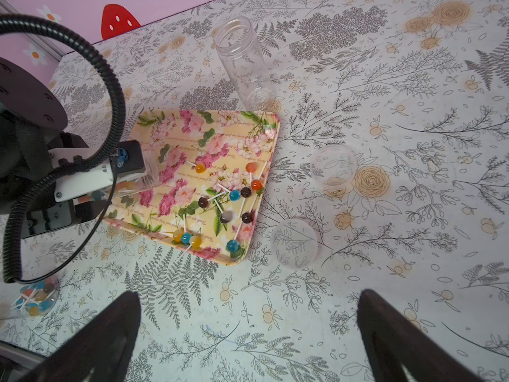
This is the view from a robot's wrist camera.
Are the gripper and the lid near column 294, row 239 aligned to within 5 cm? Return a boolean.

false

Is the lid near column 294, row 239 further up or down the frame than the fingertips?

up

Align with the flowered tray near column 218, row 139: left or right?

left

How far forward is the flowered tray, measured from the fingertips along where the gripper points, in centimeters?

about 29.9 cm

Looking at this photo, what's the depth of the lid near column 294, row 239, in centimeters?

about 27.7 cm

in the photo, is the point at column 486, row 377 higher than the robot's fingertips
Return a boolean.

false

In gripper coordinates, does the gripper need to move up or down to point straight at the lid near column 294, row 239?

down

